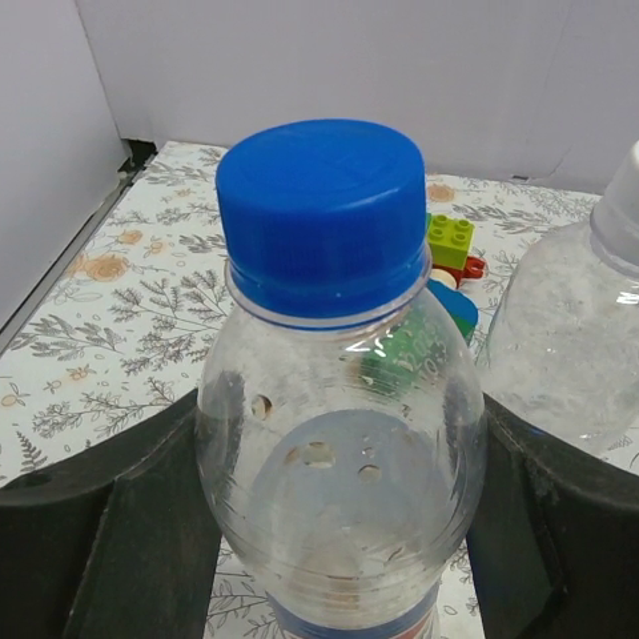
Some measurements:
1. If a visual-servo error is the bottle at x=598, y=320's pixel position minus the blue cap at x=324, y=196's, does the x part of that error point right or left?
right
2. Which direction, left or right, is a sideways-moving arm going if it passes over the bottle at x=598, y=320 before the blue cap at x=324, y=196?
left
